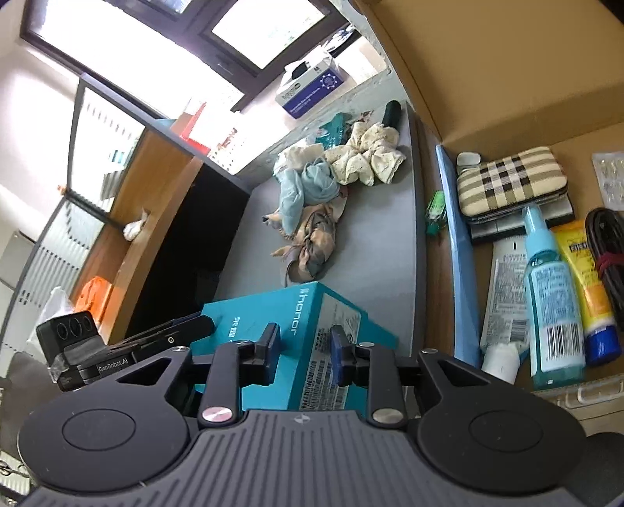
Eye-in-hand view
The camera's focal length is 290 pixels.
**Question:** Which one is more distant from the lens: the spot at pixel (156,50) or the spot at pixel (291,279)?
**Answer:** The spot at pixel (156,50) is further.

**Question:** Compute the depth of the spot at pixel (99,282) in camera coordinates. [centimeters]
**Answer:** The camera is 71.8 centimeters from the spot at pixel (99,282).

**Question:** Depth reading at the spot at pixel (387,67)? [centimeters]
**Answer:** Around 37.4 centimeters.

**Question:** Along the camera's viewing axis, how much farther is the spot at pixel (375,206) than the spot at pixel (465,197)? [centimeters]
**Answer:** Estimated 10.3 centimeters.

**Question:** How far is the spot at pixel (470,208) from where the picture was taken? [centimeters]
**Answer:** The depth is 21.5 centimeters.

